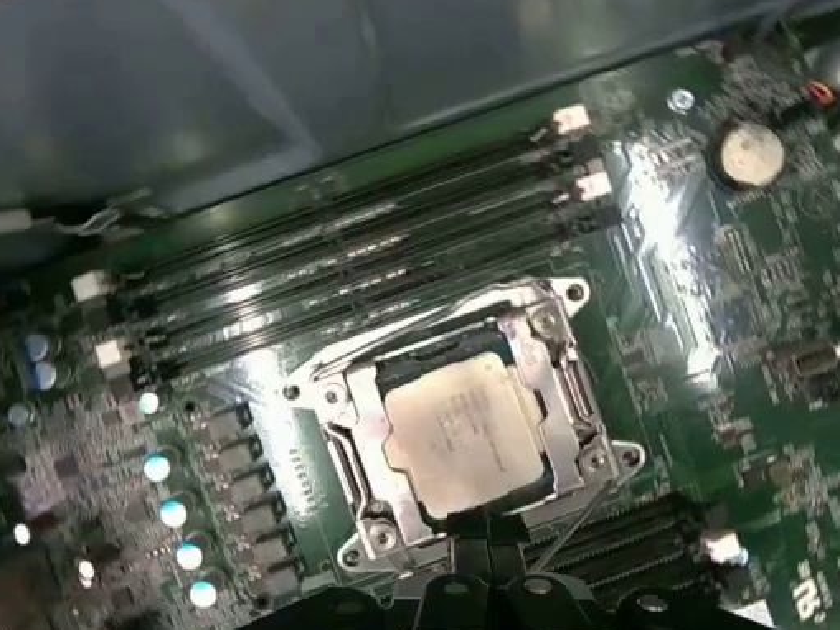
width of the silvery-white cpu in scene = 4.9 cm.
the green motherboard depth from viewpoint = 21.2 cm.
the silvery-white cpu camera distance = 20.1 cm.
